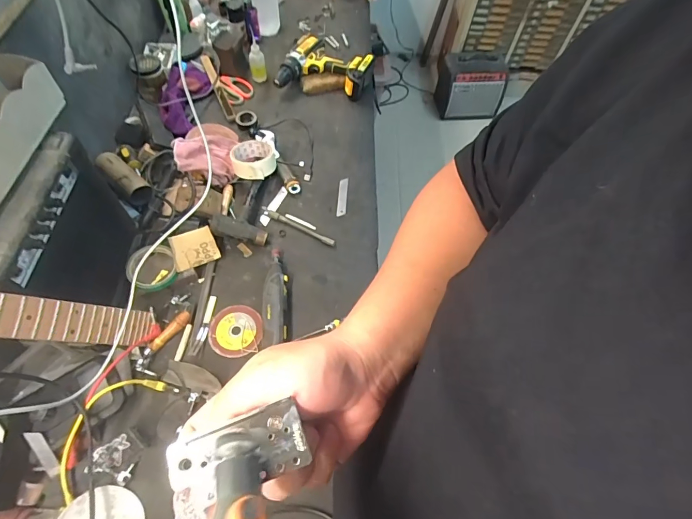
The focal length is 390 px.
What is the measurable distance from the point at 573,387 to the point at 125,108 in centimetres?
104.0

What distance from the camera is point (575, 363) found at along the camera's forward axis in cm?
17.8

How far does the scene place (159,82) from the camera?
0.92 metres

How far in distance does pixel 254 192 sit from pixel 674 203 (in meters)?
0.72

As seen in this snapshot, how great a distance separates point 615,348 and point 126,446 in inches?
25.71

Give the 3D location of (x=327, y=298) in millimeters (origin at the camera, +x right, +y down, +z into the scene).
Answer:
(-35, 72, 723)

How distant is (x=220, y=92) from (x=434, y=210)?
80.7 cm

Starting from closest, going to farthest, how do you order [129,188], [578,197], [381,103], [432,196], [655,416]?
[655,416] < [578,197] < [432,196] < [129,188] < [381,103]

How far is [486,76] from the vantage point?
194.0cm

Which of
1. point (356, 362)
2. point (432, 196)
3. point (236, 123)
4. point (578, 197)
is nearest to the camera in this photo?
point (578, 197)

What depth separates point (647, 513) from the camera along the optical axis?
14.8 cm

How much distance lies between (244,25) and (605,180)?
108.9cm

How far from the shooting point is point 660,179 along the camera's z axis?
0.540ft

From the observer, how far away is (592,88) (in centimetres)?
20.8

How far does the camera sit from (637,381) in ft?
0.52

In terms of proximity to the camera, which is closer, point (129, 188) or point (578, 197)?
point (578, 197)

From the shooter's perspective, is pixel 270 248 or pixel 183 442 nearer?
pixel 183 442

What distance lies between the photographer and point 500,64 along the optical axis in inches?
77.51

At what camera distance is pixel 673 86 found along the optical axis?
0.559ft

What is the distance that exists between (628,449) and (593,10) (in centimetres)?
241.9

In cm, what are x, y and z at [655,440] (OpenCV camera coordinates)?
(12.0, 7.0, 15.0)

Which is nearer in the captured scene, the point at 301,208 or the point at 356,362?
the point at 356,362

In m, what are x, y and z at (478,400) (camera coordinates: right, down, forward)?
(0.075, 0.080, 0.220)
